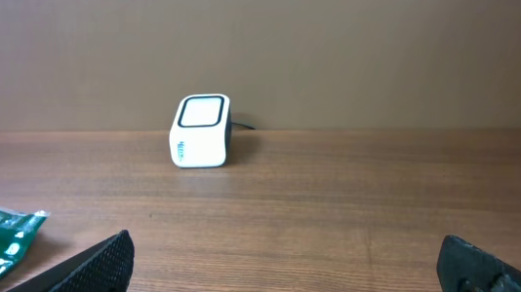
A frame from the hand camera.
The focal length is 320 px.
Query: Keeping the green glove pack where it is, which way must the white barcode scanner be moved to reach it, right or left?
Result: left
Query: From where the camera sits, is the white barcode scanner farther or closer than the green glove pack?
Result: farther
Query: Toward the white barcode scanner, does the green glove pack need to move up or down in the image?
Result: up
